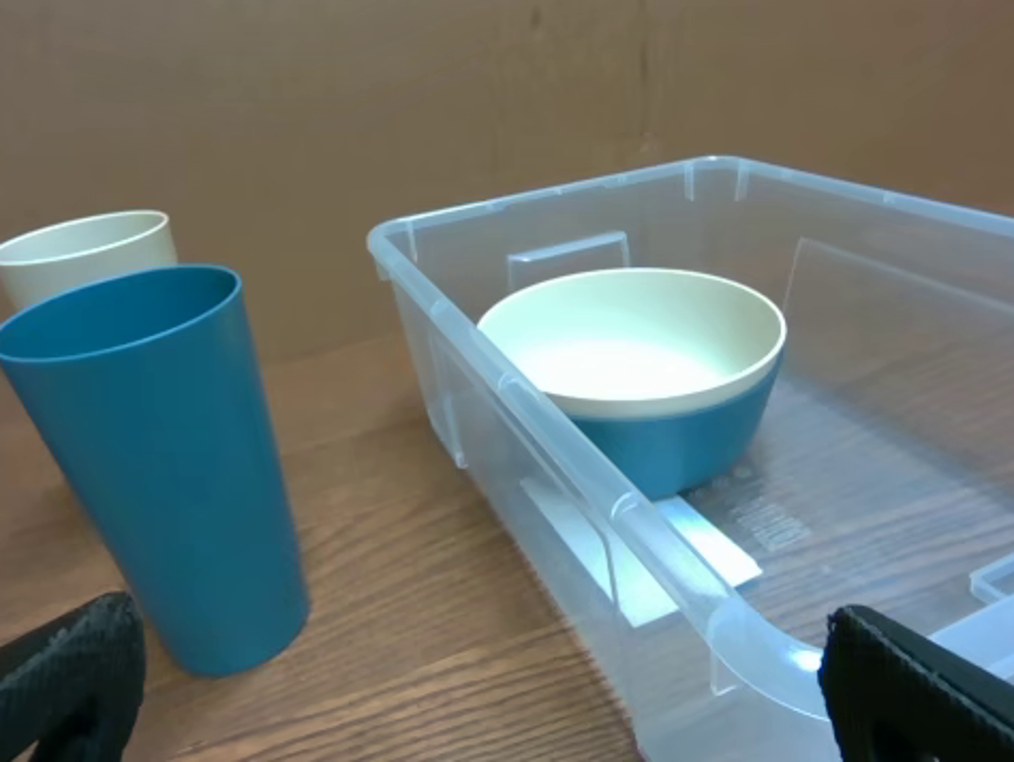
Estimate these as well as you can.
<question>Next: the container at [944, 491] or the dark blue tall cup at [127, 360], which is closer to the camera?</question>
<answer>Closer: the dark blue tall cup</answer>
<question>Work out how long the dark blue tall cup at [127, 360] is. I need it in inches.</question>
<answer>Somewhere around 7.1 inches.</answer>
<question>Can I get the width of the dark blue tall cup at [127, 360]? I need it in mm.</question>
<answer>I'd put it at 76 millimeters.</answer>
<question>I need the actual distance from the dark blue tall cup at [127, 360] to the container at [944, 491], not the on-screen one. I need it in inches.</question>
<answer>Looks like 15.3 inches.</answer>
